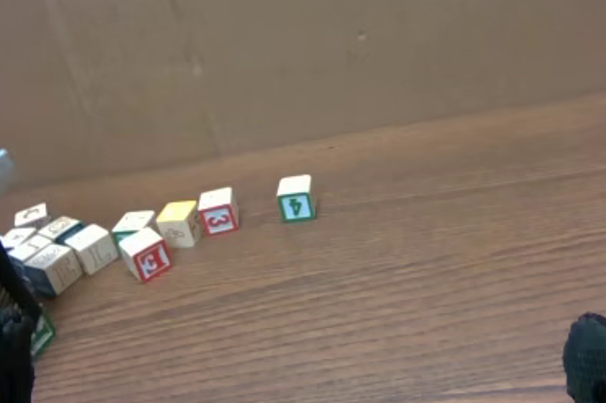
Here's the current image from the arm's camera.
> Is the gripper located left or right of the red-lettered cube seen at 216,204 in the camera view?
right
> gripper needs to line up with the green-faced cube seen at 296,204. which way should it move sideways, left or right?
left
